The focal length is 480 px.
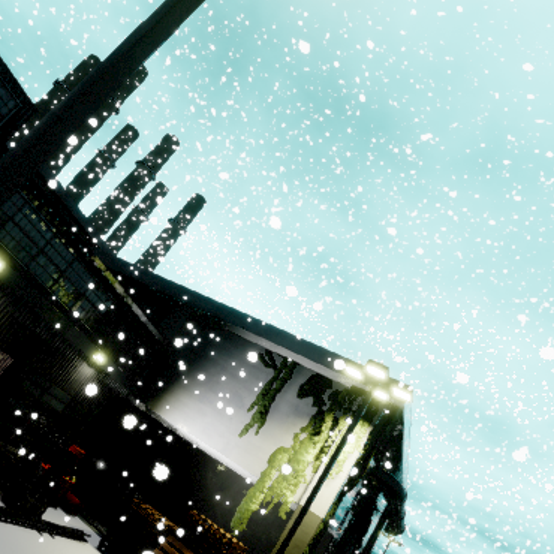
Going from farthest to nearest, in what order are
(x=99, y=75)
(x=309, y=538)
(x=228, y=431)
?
1. (x=228, y=431)
2. (x=309, y=538)
3. (x=99, y=75)

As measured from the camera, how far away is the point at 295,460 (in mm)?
17829

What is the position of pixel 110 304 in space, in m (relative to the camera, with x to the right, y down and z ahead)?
(-6.42, 1.13, 17.76)

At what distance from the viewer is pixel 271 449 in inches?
727

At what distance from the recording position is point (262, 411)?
19.4 meters

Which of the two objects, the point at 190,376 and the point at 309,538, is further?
the point at 190,376

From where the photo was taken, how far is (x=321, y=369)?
19.6 meters

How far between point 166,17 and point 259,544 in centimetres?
2096

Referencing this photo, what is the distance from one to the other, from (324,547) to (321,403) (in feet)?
20.0

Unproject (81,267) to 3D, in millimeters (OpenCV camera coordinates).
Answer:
(-6795, -263, 16126)

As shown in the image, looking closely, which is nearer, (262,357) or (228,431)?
(228,431)

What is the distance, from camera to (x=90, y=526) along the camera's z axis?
56.5 ft

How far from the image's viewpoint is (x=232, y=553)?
14585 mm

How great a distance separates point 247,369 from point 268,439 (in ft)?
11.1

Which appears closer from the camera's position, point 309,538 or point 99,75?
point 99,75

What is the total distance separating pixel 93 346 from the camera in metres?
17.5

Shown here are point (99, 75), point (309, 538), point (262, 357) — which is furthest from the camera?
point (262, 357)

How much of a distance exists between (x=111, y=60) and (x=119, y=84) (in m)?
0.19

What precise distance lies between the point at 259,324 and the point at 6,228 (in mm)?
10895

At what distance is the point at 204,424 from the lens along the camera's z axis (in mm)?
19661

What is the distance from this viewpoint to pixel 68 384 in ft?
55.4

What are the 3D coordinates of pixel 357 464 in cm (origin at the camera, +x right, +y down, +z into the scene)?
(287, 695, 1718)

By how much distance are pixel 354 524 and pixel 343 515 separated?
8.54 feet
